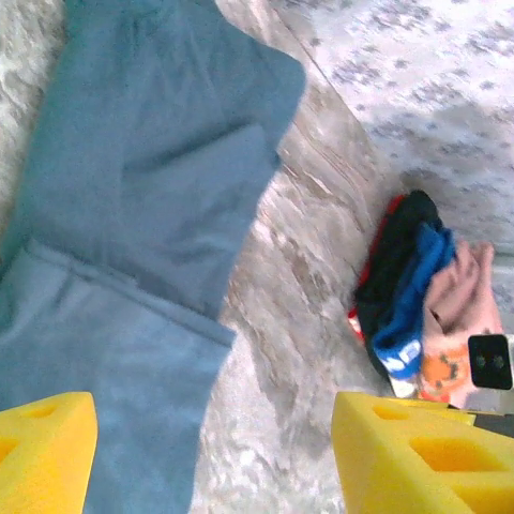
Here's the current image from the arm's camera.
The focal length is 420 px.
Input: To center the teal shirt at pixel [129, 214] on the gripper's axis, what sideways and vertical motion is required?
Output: 2.3 in left, 1.0 in down
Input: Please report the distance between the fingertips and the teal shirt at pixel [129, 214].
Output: Around 8.4 in
